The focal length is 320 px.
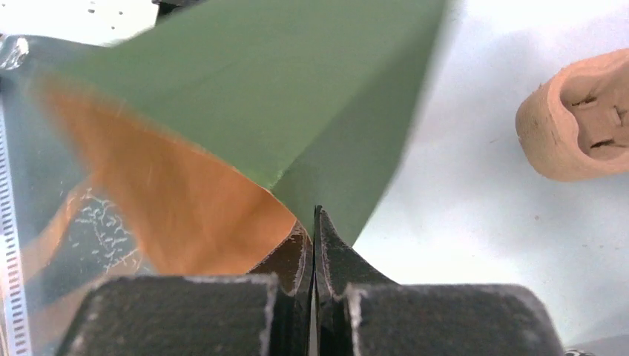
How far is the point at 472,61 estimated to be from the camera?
16.45 inches

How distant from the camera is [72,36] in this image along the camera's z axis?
0.351 m

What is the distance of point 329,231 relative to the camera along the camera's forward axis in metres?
0.109

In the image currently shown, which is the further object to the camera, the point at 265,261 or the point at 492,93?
the point at 492,93

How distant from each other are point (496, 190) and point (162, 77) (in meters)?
0.393

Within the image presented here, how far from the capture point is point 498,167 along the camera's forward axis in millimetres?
394

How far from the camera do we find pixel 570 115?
286 millimetres

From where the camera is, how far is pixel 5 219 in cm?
53.5

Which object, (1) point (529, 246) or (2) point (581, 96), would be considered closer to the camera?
(2) point (581, 96)

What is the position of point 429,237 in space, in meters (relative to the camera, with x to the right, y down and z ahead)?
(0.141, 0.075, 0.400)

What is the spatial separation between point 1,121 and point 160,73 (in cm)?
67.7

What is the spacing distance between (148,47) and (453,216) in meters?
0.372

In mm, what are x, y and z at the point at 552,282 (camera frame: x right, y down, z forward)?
(272, 121, 367)

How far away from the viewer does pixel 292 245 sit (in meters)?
0.096

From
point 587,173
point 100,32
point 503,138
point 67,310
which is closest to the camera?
point 587,173

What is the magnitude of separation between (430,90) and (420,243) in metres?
0.201

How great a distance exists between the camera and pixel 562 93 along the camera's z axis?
30.0cm

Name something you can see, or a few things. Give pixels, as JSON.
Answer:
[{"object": "bag", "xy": [297, 96]}]
